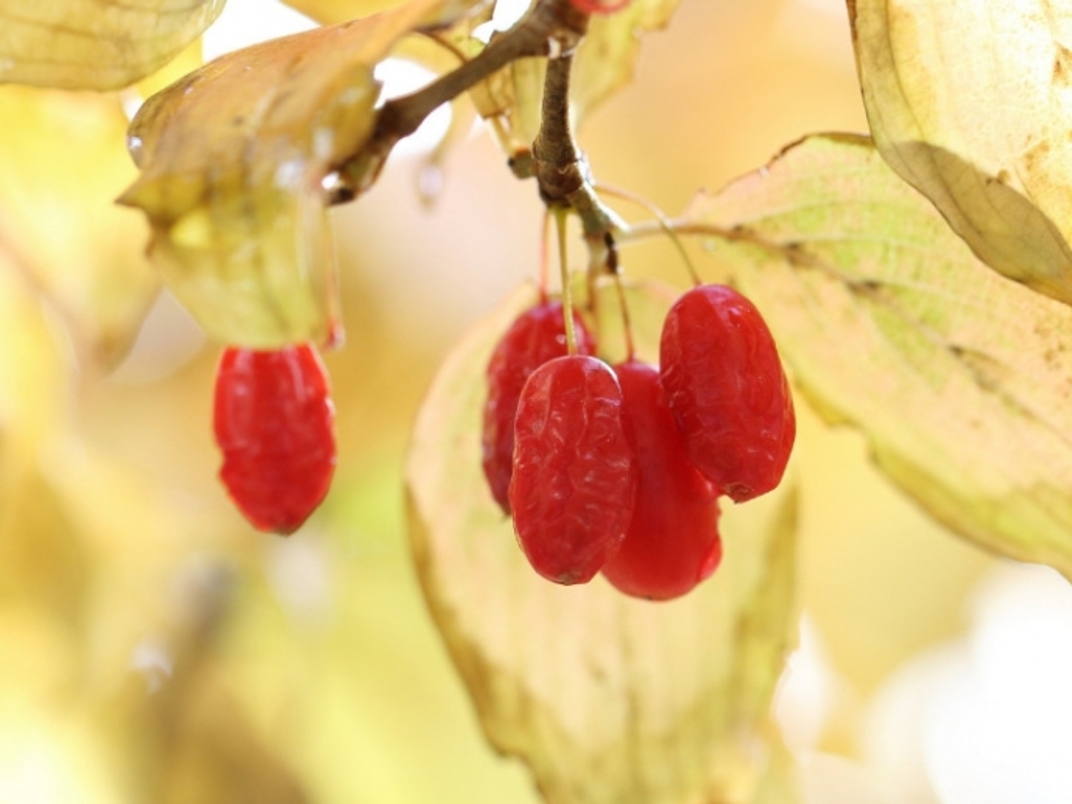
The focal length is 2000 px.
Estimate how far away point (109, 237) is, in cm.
17.4
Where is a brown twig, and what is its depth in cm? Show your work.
Position in the image: (567, 156)
Opposite edges: (550, 58), (588, 239)
Span in pixels = sqrt((588 - 550)^2 + (239 - 58)^2) = 185 px
Real span: about 1.2 cm
Depth = focal length * real span / span in pixels = 2000 * 1.2 / 185 = 13.0 cm
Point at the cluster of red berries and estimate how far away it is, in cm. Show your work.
Position in the image: (634, 441)
Opposite edges: (504, 510), (781, 366)
Span in pixels = sqrt((781 - 504)^2 + (510 - 366)^2) = 312 px
Real span: about 2.0 cm
Depth = focal length * real span / span in pixels = 2000 * 2.0 / 312 = 12.8 cm
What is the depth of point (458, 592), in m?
0.16
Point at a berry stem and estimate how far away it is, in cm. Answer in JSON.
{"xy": [566, 282], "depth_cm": 13.0}
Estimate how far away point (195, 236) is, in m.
0.10
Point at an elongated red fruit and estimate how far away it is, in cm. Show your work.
Position in the image: (664, 502)
Opposite edges: (645, 365), (673, 595)
Span in pixels = sqrt((673 - 645)^2 + (595 - 365)^2) = 232 px
Real span: about 1.5 cm
Depth = focal length * real span / span in pixels = 2000 * 1.5 / 232 = 12.9 cm
